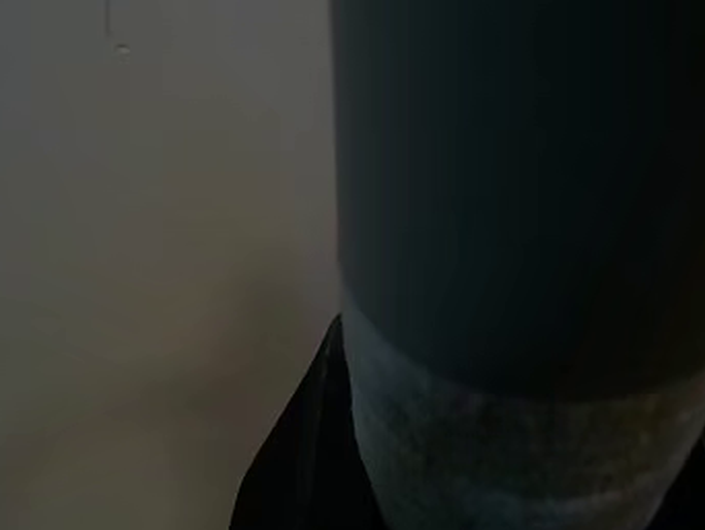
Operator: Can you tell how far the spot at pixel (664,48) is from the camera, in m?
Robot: ~0.042 metres
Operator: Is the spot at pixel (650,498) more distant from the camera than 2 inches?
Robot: yes
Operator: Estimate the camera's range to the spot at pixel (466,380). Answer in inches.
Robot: ~2.1 inches
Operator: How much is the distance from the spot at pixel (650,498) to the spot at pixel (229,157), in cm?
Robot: ~30.0 centimetres
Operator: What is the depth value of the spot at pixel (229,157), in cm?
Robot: ~34.6 centimetres
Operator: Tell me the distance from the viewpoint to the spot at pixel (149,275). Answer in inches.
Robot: ~15.0 inches
